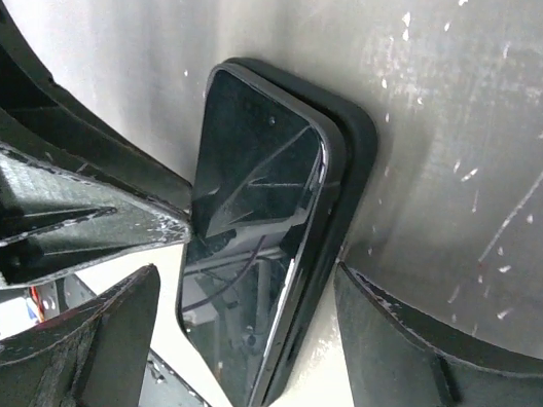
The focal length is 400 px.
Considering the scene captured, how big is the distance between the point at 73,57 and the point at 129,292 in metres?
0.22

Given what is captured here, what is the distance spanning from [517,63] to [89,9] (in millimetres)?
233

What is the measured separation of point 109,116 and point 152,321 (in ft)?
0.54

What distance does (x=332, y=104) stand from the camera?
128mm

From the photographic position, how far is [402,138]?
0.12m

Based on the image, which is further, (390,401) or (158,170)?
(158,170)

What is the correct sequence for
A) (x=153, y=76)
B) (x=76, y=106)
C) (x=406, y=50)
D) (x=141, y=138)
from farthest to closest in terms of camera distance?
(x=141, y=138) → (x=153, y=76) → (x=76, y=106) → (x=406, y=50)

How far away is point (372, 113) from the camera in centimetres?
13.0

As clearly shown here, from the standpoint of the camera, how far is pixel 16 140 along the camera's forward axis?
137 mm

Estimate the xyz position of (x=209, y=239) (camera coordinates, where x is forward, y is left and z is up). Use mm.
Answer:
(176, 27, -16)

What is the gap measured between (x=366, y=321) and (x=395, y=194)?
1.70 inches

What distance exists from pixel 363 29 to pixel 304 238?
67 millimetres

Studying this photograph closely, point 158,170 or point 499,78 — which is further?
point 158,170

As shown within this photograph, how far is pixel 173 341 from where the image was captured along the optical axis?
25.7cm

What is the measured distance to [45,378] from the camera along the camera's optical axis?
63 mm

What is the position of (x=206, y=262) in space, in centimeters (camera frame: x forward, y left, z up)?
(18.2, 3.0, -2.7)

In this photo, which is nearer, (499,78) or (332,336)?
(499,78)

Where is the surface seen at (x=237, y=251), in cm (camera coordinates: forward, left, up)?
(16.1, 1.4, -1.9)

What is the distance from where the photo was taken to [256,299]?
0.16 m

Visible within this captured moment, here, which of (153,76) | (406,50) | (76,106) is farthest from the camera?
(153,76)

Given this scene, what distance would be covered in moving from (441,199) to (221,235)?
3.42 inches

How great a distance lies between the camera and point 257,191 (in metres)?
0.14

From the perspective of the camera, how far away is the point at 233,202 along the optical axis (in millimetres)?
157
